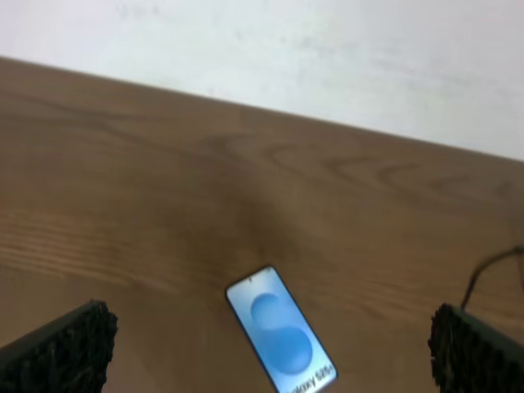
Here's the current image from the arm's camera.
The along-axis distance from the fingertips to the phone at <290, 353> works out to 22.7 cm.
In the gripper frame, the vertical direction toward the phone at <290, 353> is down.
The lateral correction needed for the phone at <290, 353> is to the right.
